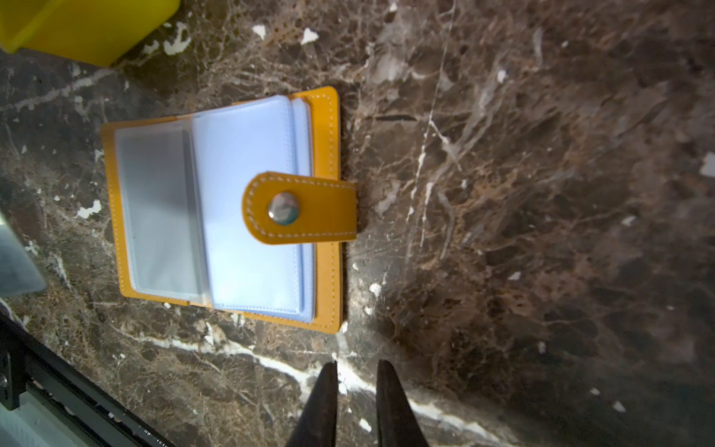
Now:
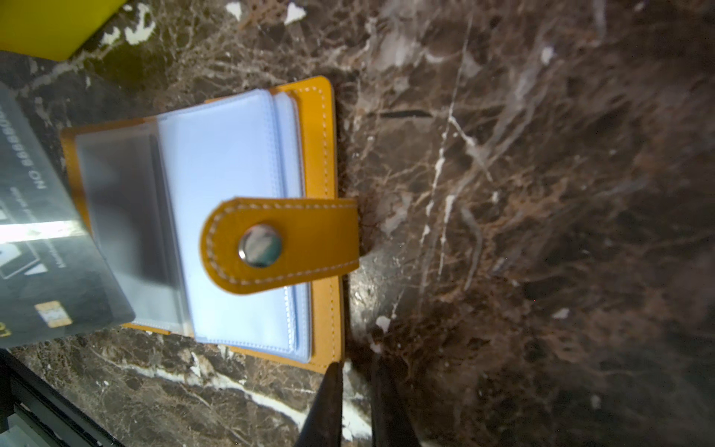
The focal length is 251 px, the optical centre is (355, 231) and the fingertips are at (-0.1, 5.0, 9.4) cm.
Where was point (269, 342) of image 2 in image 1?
[278, 305]
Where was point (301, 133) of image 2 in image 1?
[312, 131]
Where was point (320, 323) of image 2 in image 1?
[322, 288]
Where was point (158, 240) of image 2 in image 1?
[184, 219]
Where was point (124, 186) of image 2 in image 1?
[156, 174]
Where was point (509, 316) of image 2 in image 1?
[475, 280]
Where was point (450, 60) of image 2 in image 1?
[430, 77]
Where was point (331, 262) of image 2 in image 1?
[335, 230]
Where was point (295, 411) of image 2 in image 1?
[298, 371]
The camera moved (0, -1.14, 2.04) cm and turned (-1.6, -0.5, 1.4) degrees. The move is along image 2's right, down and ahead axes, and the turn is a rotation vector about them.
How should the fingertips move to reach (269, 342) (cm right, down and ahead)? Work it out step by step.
In image 1: (278, 305)
Lens distortion: small
Without the rotation = (278, 305) rotated by (1.6, 0.5, -1.4) degrees = (283, 299)
Parallax in y = 299 − 342 = -43 px
Pixels from centre = 299 − 231 = 68 px
Depth = (focal length × move down − pixels from centre × move ahead) / parallax = (251 × (-1.14) − 68 × 2.04) / (-43) = (-286.14 − 138.72) / (-43) = -424.86 / (-43) = 9.9 cm
Right of the camera ≈ -3.4 cm
Down from the camera ≈ 4.1 cm
From the fingertips = (right, down, depth) − fingertips = (-3.4, 4.1, 9.9) − (-0.1, 5.0, 9.4) = (-3.3, -0.9, 0.5) cm
Between the fingers? maybe
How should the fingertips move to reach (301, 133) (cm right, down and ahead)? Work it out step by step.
In image 1: (312, 131)
Lens distortion: small
Without the rotation = (312, 131) rotated by (1.6, 0.5, -1.4) degrees = (311, 124)
Parallax in x = 311 − 301 = 10 px
Pixels from centre = 311 − 355 = -44 px
Depth = (focal length × move right − pixels from centre × move ahead) / parallax = (251 × 0 − (-44) × 2.04) / 10 = (0 − (-89.76)) / 10 = 89.76 / 10 = 9.0 cm
Right of the camera ≈ -1.9 cm
Down from the camera ≈ -3.3 cm
From the fingertips = (right, down, depth) − fingertips = (-1.9, -3.3, 9.0) − (-0.1, 5.0, 9.4) = (-1.8, -8.3, -0.4) cm
Between the fingers? no
